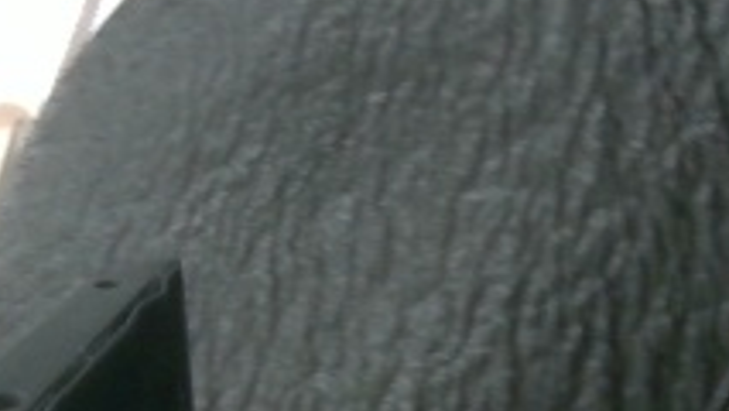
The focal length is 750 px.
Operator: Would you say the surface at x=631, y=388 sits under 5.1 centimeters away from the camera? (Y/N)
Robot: N
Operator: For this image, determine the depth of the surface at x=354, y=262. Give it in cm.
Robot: approx. 17.6 centimeters
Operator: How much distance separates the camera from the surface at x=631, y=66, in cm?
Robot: approx. 15.4 centimeters
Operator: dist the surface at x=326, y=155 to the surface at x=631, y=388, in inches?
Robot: approx. 3.9 inches
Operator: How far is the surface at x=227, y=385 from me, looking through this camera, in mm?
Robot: approx. 177 millimeters
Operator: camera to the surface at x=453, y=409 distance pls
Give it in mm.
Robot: approx. 146 millimeters
